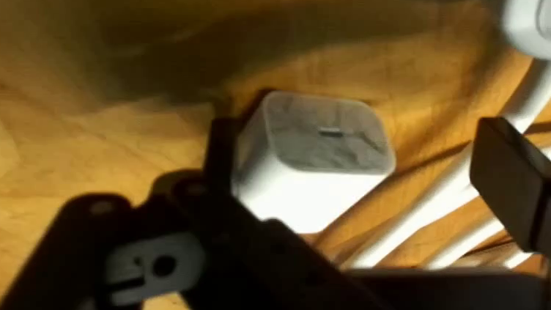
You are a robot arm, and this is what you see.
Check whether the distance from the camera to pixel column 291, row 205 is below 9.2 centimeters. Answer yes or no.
no
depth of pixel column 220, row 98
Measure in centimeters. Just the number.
15.2
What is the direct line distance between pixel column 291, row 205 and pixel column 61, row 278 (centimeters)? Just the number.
7.7
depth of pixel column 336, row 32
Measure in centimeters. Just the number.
13.5
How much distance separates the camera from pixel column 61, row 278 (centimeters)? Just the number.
9.0
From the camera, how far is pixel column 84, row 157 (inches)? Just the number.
6.6
